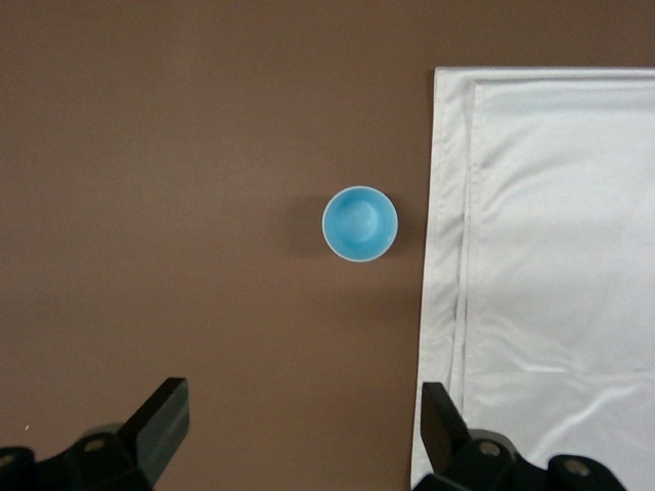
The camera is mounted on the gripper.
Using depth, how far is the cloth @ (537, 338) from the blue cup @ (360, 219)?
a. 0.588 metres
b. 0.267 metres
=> b
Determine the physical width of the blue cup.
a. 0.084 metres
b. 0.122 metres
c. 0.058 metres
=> a
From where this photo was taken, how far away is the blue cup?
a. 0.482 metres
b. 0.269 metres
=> a
